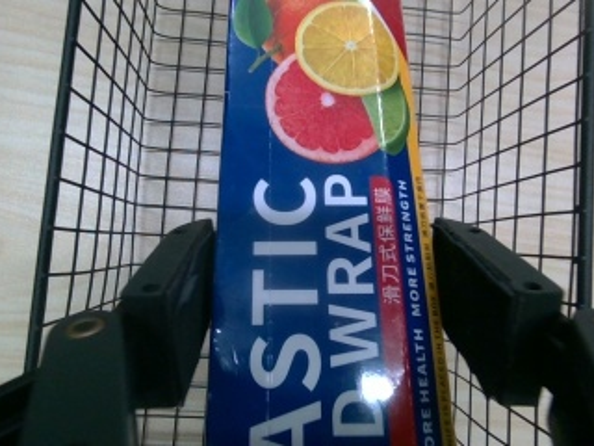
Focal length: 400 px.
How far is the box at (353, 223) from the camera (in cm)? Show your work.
True size ≈ 4.3 cm
Endpoints: (218, 223), (427, 223)
Size in the image = 427 − 218 = 209 px
Depth = focal length × true size ÷ size in the image = 400 × 4.3 ÷ 209 = 8.2 cm
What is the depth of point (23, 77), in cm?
18.1
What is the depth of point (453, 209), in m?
0.193
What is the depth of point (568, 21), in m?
0.203
